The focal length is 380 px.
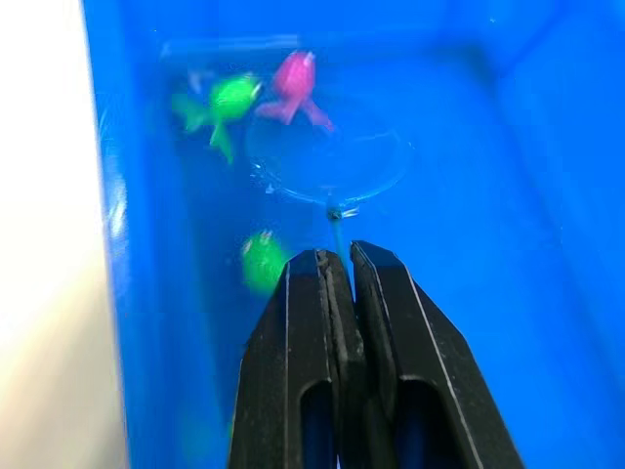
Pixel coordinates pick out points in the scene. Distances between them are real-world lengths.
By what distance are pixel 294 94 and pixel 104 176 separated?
0.10 meters

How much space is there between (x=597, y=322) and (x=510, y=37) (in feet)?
0.49

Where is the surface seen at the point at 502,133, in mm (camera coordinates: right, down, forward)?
(101, -52, 202)

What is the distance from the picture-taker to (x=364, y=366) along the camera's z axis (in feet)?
0.20

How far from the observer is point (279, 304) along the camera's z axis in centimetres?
6.8

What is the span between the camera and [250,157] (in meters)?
0.17

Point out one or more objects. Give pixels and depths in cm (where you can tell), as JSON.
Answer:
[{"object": "net", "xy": [327, 156]}, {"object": "pink fish", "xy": [296, 84], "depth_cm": 17.3}]

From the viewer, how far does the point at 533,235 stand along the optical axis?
0.19 metres

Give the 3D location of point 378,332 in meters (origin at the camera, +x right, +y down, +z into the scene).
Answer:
(0.011, 0.017, 0.063)

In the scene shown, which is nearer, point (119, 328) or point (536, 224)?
point (119, 328)

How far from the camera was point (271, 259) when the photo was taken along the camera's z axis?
156 millimetres

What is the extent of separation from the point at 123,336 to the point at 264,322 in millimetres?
43

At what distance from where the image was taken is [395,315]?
0.06 metres

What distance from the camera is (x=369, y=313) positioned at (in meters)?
0.07

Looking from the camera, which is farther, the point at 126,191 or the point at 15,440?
the point at 15,440

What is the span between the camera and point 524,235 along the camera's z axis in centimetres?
18.6

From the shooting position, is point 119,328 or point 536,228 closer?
point 119,328

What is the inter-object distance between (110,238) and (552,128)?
0.20 metres
